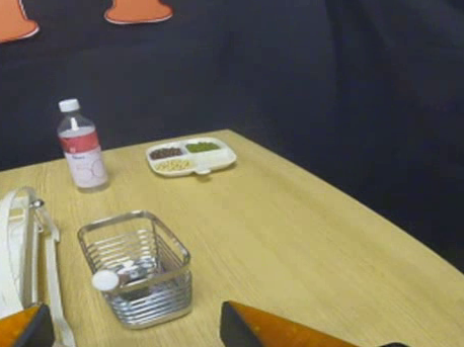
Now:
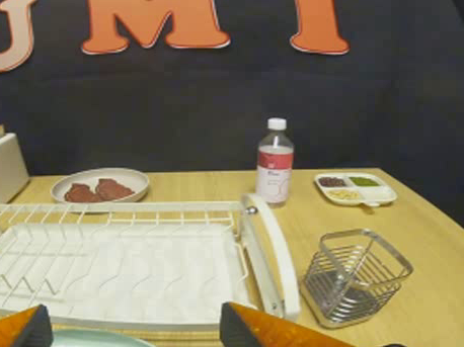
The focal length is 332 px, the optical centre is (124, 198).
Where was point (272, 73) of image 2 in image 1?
[91, 53]
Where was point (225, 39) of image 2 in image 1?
[33, 28]
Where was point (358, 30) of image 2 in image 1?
out of view
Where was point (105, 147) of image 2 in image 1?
out of view
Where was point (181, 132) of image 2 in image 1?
[6, 128]
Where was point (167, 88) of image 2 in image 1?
out of view
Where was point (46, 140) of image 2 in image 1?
out of view
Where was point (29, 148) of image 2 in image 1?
out of view
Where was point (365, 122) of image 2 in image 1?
[201, 85]
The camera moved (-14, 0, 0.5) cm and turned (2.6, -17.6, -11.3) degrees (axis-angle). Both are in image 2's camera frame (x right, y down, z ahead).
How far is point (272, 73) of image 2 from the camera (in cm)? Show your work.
In image 1: (91, 53)
Lens distortion: too large to triangulate
Estimated depth: about 64.5 cm
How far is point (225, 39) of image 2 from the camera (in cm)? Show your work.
In image 1: (33, 28)
Lens distortion: too large to triangulate
Estimated depth: about 63.9 cm
